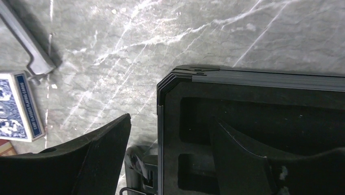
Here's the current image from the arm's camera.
Operator: Camera view: the blue patterned card box at column 16, row 105 left or right of the gripper?
(A) right
(B) left
Robot: B
Operator: Determine the axial distance between the fingertips and the blue patterned card box at column 16, row 105.
(A) 0.03 m
(B) 0.05 m
(C) 0.07 m
(D) 0.02 m
Robot: B
